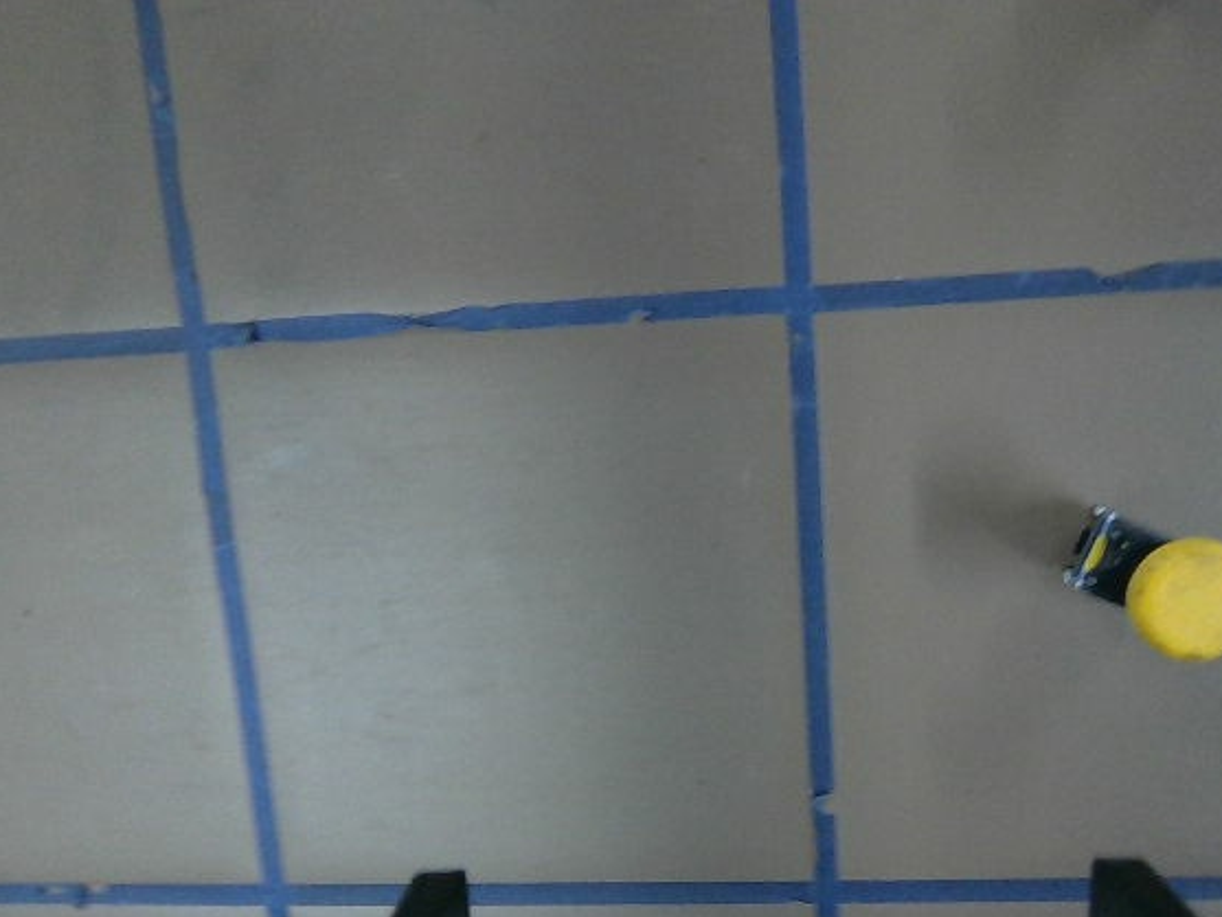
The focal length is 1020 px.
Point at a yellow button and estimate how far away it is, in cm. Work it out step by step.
Pixel: (1192, 593)
Opposite edges: (1193, 538), (1193, 659)
Span in pixels = 659 − 538 = 121 px
Actual span ≈ 3.8 cm
Depth = focal length × actual span / span in pixels = 1020 × 3.8 / 121 = 32.0 cm
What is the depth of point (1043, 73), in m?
0.358
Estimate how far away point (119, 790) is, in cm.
44.8
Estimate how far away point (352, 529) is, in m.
0.415
